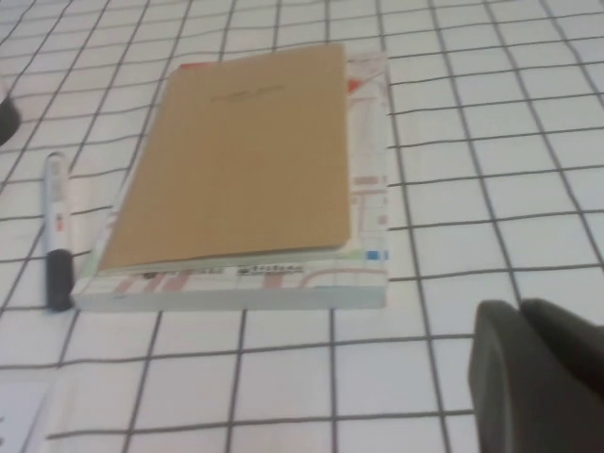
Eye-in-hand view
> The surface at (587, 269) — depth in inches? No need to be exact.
12 in
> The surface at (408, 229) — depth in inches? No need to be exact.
13 in
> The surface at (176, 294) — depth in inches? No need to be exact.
12 in
